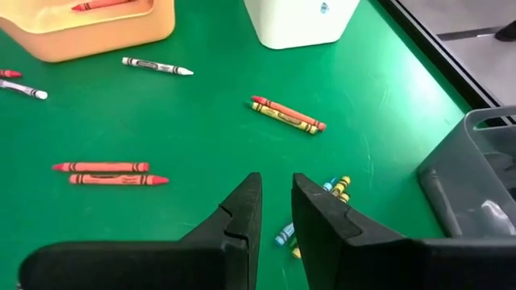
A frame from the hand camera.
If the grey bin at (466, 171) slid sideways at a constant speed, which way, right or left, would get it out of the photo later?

left

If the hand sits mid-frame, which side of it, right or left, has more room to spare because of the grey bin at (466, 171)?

left

